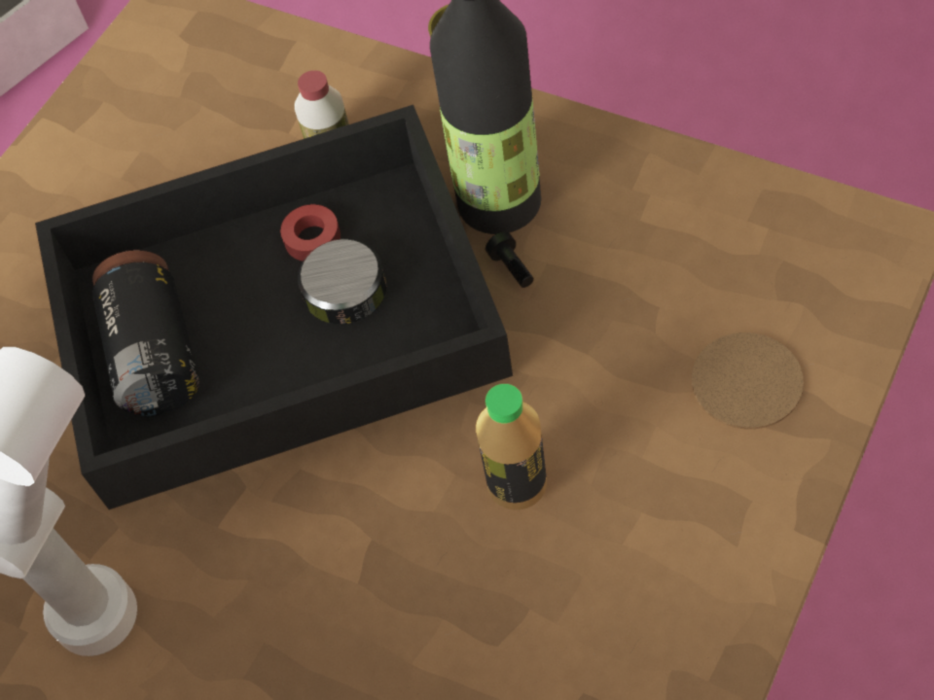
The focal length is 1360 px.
Of the can seen at (x=341, y=281) and the bottle seen at (x=511, y=449), the one sitting further away is the can.
The estimated depth of the jar seen at (x=143, y=333) from the camera is 4.2 ft.
In this image, the depth of the spot at pixel (x=7, y=360) is roughly 2.6 ft.
Looking through the camera, the spot at pixel (x=515, y=271) is about 4.4 ft away.
The camera is separated from the spot at pixel (x=602, y=223) by 4.5 ft.
